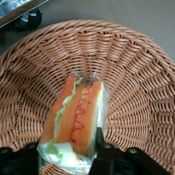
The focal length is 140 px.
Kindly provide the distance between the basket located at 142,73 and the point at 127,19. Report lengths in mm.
91 millimetres
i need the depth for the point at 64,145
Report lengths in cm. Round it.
10 centimetres
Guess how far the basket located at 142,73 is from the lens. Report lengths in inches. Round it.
8 inches
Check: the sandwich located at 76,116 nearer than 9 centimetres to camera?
no
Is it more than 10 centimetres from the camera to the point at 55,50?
yes
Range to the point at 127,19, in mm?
230 millimetres
